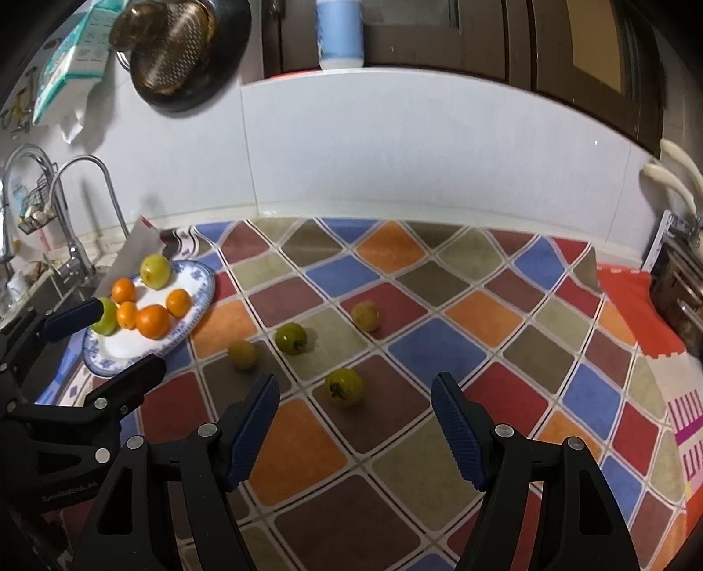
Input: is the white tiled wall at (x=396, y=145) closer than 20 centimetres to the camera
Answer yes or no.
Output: No
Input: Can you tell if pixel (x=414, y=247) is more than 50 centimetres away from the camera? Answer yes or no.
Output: No
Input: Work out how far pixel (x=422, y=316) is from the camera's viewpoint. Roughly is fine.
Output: 27 centimetres
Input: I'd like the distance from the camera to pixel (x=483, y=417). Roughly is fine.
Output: 8 centimetres
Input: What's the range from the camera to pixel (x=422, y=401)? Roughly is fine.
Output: 19 centimetres
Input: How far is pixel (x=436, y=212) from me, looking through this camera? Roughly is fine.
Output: 34 centimetres
